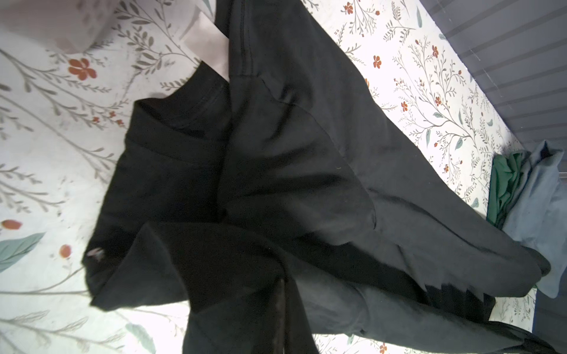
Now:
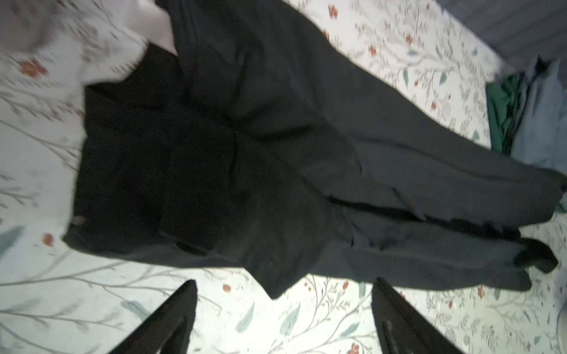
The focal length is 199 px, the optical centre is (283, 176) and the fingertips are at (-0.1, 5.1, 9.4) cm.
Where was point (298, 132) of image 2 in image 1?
[327, 183]
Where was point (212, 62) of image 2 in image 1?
[261, 98]
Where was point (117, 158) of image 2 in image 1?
[151, 180]
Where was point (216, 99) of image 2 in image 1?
[258, 136]
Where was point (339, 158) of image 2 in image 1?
[359, 214]
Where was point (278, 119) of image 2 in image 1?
[310, 165]
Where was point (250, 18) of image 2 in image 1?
[305, 60]
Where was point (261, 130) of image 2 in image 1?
[292, 173]
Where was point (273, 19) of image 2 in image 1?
[325, 62]
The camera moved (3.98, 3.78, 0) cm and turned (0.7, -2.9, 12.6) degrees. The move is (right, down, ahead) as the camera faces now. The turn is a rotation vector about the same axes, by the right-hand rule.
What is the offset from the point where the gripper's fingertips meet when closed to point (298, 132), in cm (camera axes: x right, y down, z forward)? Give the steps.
Same point in image 1: (327, 183)
Lens distortion: small, but non-square pixels can throw off triangulation
Estimated depth ≈ 19.9 cm
Right of the camera ≈ 1.5 cm
Down from the camera ≈ -4.2 cm
From the fingertips = (right, down, depth) - fingertips = (1.5, -4.2, 19.9) - (-0.1, 5.1, 9.4) = (1.6, -9.3, 10.5) cm
If I closed now, would that point be between the fingertips? no
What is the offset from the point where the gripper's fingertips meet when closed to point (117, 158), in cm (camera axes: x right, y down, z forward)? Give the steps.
Same point in image 1: (151, 180)
Lens distortion: small
Corrected for the turn = (151, 180) rotated by (-0.7, 2.9, -12.6) degrees = (169, 209)
Disparity in x = 169 - 117 = 52 px
Pixels from centre = 169 - 283 = -114 px
Depth = (focal length * move right - pixels from centre * move ahead) / disparity = (199 * 3.98 - (-114) * 0) / 52 = (792.02 - 0) / 52 = 792.02 / 52 = 15.2 cm
Right of the camera = (x - centre x) * depth / focal length = (117 - 283) * 15.2 / 199 = -12.7 cm
Down from the camera = (y - centre y) * depth / focal length = (158 - 176) * 15.2 / 199 = -1.4 cm
From the fingertips = (right, down, depth) - fingertips = (-12.7, -1.4, 15.2) - (-0.1, 5.1, 9.4) = (-12.6, -6.5, 5.8) cm
If I closed now, would that point be between the fingertips? no
